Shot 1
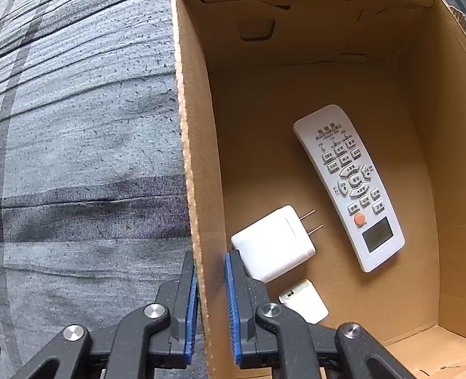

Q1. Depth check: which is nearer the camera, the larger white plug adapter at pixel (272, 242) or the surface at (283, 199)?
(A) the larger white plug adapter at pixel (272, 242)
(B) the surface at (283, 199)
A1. (A)

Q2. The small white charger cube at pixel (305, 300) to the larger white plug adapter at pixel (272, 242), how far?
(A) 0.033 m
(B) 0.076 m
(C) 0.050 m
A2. (C)

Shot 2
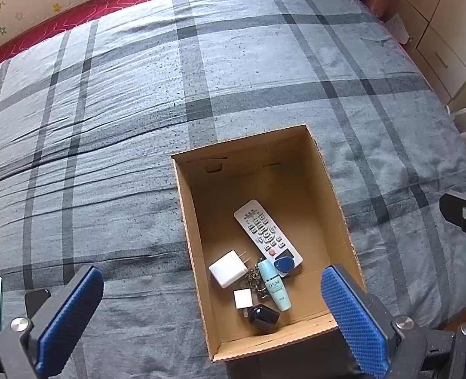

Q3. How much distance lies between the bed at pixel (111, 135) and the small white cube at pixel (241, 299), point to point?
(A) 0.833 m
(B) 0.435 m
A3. (B)

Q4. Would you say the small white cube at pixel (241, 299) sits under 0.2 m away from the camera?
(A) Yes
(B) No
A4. (B)

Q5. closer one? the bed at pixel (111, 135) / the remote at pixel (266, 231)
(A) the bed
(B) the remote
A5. (B)

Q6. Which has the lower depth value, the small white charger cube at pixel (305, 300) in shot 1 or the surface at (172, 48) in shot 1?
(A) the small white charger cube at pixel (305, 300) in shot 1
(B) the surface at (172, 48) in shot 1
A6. (A)

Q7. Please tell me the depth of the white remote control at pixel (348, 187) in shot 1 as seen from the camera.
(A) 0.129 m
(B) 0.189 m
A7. (B)

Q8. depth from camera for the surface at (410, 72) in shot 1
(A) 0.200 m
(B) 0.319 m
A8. (A)

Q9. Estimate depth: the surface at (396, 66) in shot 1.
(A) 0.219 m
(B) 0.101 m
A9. (A)

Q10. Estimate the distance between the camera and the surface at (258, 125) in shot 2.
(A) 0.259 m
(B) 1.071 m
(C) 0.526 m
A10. (C)

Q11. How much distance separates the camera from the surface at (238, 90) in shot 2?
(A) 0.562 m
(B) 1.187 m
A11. (A)

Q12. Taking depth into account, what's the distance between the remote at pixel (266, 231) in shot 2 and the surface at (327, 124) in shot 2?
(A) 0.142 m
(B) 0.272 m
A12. (B)

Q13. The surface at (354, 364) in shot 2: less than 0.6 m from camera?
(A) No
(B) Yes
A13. (B)

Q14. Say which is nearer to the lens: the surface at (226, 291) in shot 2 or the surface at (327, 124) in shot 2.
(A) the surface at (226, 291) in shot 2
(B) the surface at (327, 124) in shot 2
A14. (A)

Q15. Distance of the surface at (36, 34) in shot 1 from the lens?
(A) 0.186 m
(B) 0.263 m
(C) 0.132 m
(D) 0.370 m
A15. (B)

